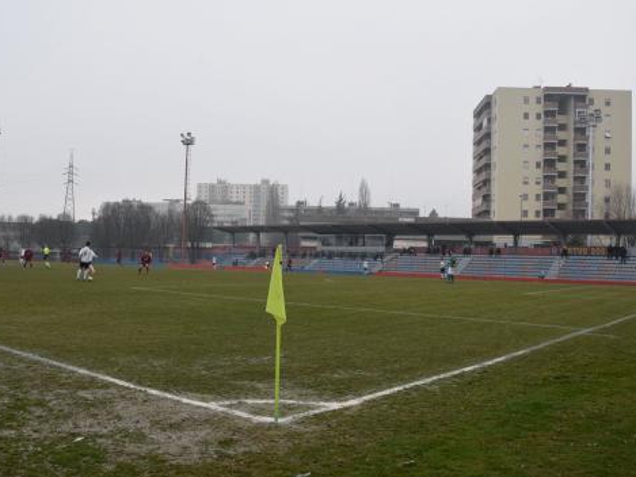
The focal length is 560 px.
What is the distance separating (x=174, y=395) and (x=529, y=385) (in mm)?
5038

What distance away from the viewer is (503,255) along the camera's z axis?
5917 cm

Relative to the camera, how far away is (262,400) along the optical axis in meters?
6.95

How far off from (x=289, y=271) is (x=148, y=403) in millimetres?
56901

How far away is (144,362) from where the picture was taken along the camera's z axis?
29.5ft

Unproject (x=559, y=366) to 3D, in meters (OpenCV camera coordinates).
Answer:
(4.11, 2.20, 9.76)

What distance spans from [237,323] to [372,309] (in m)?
5.88

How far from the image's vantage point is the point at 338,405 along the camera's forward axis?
6.72 metres

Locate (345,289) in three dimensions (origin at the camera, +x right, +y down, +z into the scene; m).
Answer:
(1.46, 2.79, 30.54)

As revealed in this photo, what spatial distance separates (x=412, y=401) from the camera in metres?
7.01

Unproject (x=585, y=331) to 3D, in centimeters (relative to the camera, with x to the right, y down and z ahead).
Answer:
(690, 242, 1487)

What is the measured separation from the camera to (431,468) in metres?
4.78

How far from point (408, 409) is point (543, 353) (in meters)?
5.66

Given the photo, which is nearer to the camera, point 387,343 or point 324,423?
point 324,423

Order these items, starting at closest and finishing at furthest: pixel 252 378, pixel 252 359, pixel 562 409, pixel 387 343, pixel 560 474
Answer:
pixel 560 474 → pixel 562 409 → pixel 252 378 → pixel 252 359 → pixel 387 343

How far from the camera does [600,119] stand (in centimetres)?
6704

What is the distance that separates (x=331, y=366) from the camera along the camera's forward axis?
9215 mm

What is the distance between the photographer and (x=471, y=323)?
15860mm

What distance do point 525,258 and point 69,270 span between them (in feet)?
142

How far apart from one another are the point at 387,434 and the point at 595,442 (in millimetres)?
2055

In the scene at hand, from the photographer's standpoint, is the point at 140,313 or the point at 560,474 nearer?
the point at 560,474

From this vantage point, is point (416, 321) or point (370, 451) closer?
point (370, 451)

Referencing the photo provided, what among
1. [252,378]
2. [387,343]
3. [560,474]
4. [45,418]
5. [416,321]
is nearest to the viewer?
[560,474]
